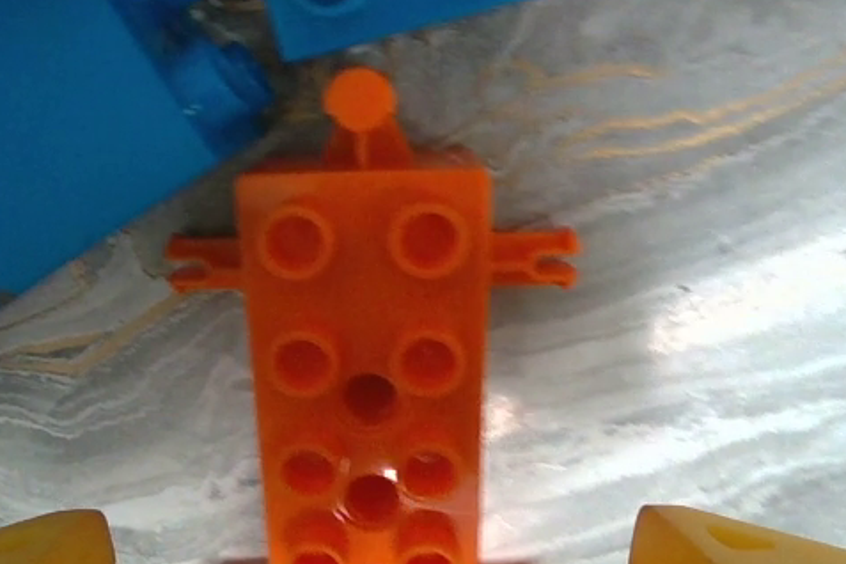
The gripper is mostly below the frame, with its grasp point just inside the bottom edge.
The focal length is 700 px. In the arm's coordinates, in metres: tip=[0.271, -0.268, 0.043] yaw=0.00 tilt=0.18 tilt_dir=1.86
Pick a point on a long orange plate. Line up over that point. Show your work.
Long orange plate: at (368, 446)
Spot straight below the gripper: (370, 512)
Gap right in the image ≈ 0.000 m
Gap up in the image ≈ 0.011 m
Image right, in the arm's axes = (cos(yaw), sin(yaw)) = (cos(0.00), sin(0.00)) = (1.000, 0.000)
Image up, in the arm's axes = (-sin(yaw), cos(yaw)) = (0.000, 1.000)
Move = gap right · image right + gap up · image up = 0.000 · (1.000, 0.000) + 0.011 · (0.000, 1.000) = (0.000, 0.011) m
Goal = tip + move = (0.271, -0.268) + (0.000, 0.011) = (0.271, -0.257) m
Length of the move = √(0.000² + 0.011²) = 0.011 m
Lined up to begin with (within 0.02 m)? 0.011 < 0.02, so yes
